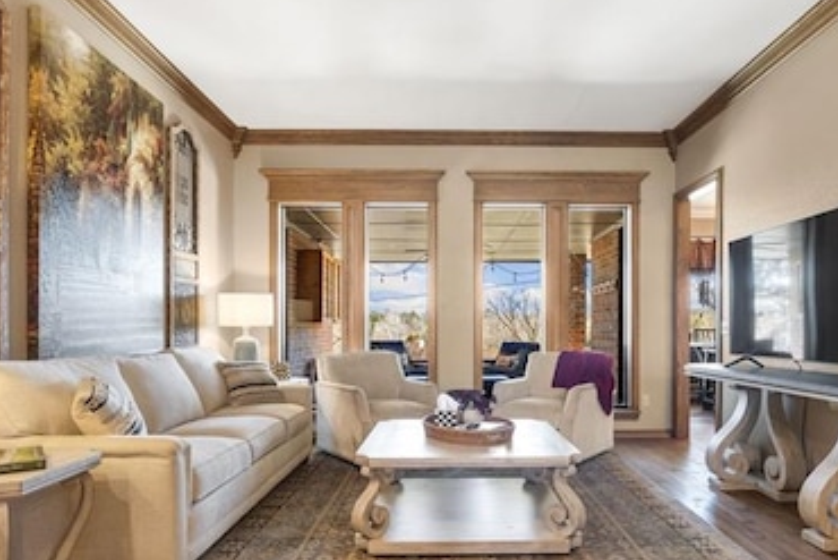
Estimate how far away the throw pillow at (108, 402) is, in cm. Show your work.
Opposite edges: (69, 411), (140, 411)
Physical size ≈ 29.4 cm
Size in the image = 140 − 69 = 71 px
Focal length ≈ 580 px
Distance from the camera = focal length × physical size / size in the image = 580 × 29.4 / 71 = 240.2 cm
